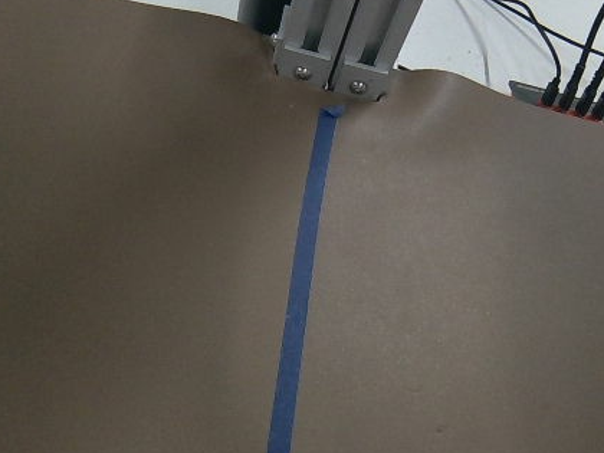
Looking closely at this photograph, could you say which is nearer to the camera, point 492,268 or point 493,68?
point 492,268

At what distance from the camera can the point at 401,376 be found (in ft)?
1.042

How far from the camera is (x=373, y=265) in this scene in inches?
13.53

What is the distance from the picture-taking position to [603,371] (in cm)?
34.0

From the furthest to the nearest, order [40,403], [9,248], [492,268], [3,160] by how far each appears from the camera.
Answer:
[492,268] > [3,160] > [9,248] > [40,403]

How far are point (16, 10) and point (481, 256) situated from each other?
11.20 inches

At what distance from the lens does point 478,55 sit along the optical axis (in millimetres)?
586

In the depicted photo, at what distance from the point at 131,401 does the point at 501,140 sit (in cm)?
25.8

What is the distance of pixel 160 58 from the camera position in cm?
37.9

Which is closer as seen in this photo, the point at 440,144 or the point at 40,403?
the point at 40,403

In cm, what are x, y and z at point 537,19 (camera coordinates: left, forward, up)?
(-22.2, 62.2, 19.6)

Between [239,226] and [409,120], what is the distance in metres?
0.126

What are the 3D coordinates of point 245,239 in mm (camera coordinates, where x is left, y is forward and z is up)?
(28, 337, -7)

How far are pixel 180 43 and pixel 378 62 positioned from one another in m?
0.113

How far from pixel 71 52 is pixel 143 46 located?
3.7cm

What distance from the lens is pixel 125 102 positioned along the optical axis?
361 millimetres

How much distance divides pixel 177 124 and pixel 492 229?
181 millimetres

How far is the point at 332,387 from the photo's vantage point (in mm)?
309

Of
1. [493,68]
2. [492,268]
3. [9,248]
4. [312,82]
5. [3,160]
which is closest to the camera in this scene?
[9,248]

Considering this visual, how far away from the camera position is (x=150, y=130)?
1.169ft

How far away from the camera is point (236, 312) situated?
317mm

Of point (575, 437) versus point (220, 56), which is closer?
point (575, 437)

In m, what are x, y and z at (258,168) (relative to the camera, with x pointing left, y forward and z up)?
(0.023, 0.358, 0.030)
